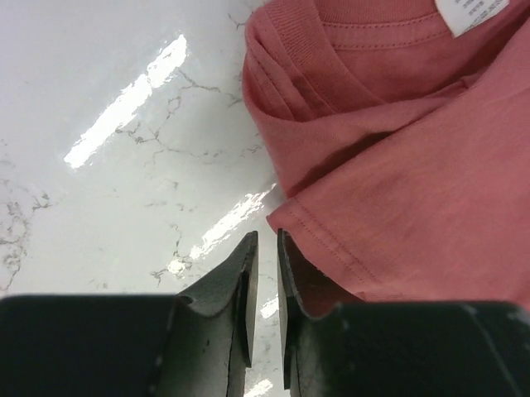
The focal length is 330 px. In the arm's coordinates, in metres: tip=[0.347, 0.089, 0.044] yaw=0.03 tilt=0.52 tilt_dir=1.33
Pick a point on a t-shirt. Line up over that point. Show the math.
T-shirt: pixel (392, 121)
Going straight down, the gripper lands at: (257, 210)
Error right in the picture ≈ 0.059 m
Error up in the picture ≈ 0.050 m
Picture right, in the arm's axes = (cos(yaw), sin(yaw)) = (cos(0.03), sin(0.03)) = (1.000, 0.030)
Picture up, in the arm's axes = (-sin(yaw), cos(yaw)) = (-0.030, 1.000)
Move = error right × picture right + error up × picture up = 0.059 × (1.000, 0.030) + 0.050 × (-0.030, 1.000) = (0.057, 0.052) m
New position = tip + move = (0.347, 0.089) + (0.057, 0.052) = (0.404, 0.141) m
Length of the move = √(0.057² + 0.052²) = 0.077 m
Lined up before the move (within 0.02 m)? 0.077 ≥ 0.02, so no
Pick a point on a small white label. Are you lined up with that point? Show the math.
Small white label: pixel (462, 16)
Going straight down, the gripper lands at: (257, 210)
Error right in the picture ≈ 0.094 m
Error up in the picture ≈ 0.095 m
Picture right, in the arm's axes = (cos(yaw), sin(yaw)) = (cos(0.03), sin(0.03)) = (1.000, 0.030)
Picture up, in the arm's axes = (-sin(yaw), cos(yaw)) = (-0.030, 1.000)
Move = error right × picture right + error up × picture up = 0.094 × (1.000, 0.030) + 0.095 × (-0.030, 1.000) = (0.091, 0.098) m
New position = tip + move = (0.347, 0.089) + (0.091, 0.098) = (0.438, 0.187) m
Length of the move = √(0.091² + 0.098²) = 0.134 m
Lined up (within 0.02 m)? 0.134 ≥ 0.02, so no
